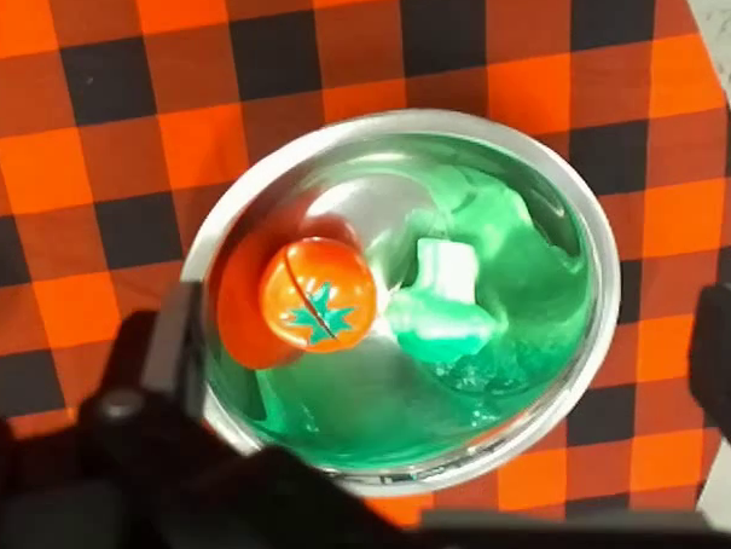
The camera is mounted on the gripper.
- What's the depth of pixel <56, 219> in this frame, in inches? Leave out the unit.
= 17.5
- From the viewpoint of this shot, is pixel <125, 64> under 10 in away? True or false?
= False.
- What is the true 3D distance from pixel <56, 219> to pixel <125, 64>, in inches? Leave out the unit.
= 3.6
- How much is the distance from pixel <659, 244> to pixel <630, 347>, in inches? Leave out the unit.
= 2.6
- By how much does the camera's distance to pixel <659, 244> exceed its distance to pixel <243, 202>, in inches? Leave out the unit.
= 4.9
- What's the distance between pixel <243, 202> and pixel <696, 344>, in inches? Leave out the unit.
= 9.5
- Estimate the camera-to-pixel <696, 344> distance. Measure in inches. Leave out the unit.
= 6.6
